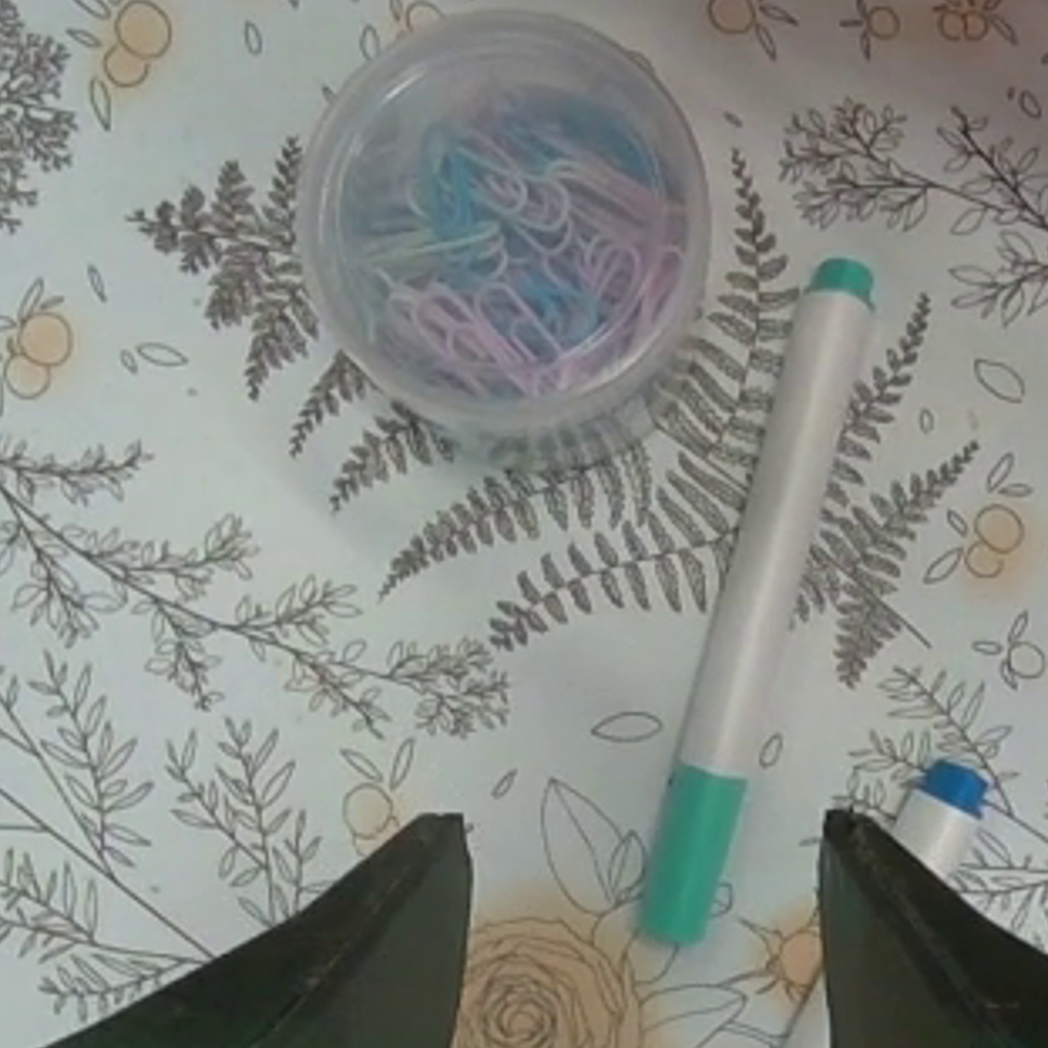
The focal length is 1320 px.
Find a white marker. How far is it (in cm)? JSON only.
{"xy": [737, 676], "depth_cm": 23.2}
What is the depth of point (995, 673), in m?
0.24
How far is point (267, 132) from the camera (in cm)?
24.1
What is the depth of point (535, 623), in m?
0.24
